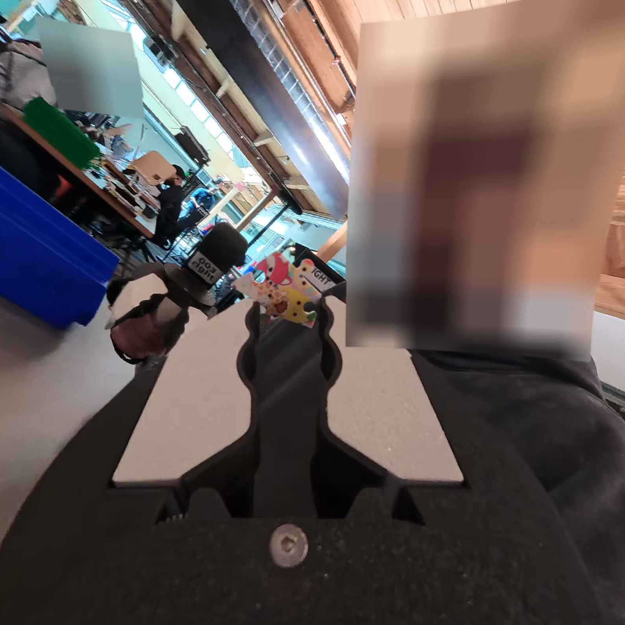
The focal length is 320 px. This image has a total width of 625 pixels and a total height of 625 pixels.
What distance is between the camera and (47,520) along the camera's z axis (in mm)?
51

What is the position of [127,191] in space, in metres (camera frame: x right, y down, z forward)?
(-0.968, -0.620, 1.614)

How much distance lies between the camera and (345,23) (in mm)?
3363

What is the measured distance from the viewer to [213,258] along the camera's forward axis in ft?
1.240

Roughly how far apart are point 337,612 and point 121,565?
3.2 cm

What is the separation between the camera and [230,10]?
11.010 ft

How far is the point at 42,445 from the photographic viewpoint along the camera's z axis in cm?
30.5

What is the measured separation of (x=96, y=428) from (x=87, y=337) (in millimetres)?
569

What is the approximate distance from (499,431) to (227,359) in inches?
12.12

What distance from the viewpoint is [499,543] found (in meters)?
0.054

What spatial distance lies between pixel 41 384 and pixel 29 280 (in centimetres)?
16.9

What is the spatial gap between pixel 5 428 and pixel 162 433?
35.9 cm

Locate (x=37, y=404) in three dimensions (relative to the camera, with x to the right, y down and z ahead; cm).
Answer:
(-31.5, 10.6, 33.8)

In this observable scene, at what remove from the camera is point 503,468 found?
0.066m

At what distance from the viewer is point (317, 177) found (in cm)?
441.2

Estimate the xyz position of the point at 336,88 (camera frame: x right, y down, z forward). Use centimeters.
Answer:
(25.0, -265.8, 395.1)

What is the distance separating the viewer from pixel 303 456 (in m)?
0.339
